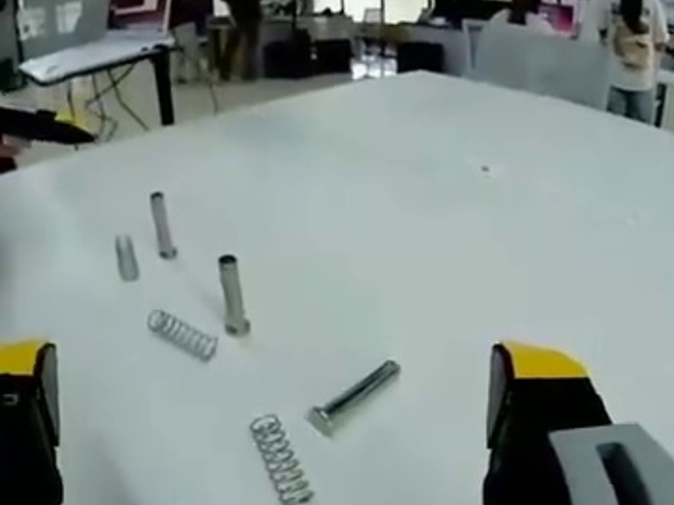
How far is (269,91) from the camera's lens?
12.872ft

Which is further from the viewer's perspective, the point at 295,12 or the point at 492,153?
the point at 295,12

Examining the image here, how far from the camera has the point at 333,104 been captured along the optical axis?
2.552ft

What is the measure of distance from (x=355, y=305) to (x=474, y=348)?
0.09m

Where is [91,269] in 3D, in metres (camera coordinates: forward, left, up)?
(0.301, 0.212, -0.022)

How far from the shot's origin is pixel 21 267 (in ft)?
0.94

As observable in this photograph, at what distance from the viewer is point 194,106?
335.7 centimetres

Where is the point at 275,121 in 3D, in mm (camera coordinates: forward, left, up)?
(672, 107, 233)

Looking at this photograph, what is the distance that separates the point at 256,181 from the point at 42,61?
1.970ft

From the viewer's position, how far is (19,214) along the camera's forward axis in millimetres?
366

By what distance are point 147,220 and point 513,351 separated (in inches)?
14.52

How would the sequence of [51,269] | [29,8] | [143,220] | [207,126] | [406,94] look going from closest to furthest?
[51,269], [143,220], [207,126], [406,94], [29,8]

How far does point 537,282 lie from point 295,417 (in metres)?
0.22

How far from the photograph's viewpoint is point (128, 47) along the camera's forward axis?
0.59 m

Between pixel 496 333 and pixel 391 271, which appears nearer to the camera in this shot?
pixel 496 333

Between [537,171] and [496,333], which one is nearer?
[496,333]

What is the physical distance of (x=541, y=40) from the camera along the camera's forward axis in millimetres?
945

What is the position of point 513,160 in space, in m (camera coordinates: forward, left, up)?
(0.525, -0.259, 0.119)

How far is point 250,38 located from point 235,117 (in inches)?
165.25

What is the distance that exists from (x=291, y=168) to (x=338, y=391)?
33.4 centimetres

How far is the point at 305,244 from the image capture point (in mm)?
350

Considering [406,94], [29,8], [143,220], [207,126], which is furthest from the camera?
[29,8]

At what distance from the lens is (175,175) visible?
472 millimetres
